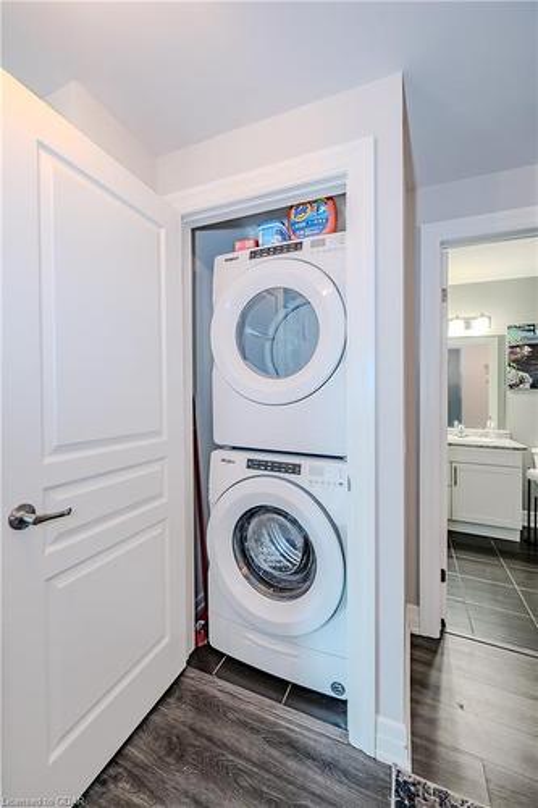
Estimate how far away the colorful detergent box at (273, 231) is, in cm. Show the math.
Edges: (257, 234), (289, 234)
Real size ~ 13.8 cm
Apparent size = 289 - 257 = 32 px
Focal length ~ 350 px
Distance = focal length * real size / apparent size = 350 * 13.8 / 32 = 150.9 cm
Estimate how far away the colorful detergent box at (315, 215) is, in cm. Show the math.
Edges: (287, 223), (337, 213)
Real size ~ 21.3 cm
Apparent size = sqrt((337 - 287)**2 + (223 - 213)**2) = 51 px
Distance = focal length * real size / apparent size = 350 * 21.3 / 51 = 146.2 cm
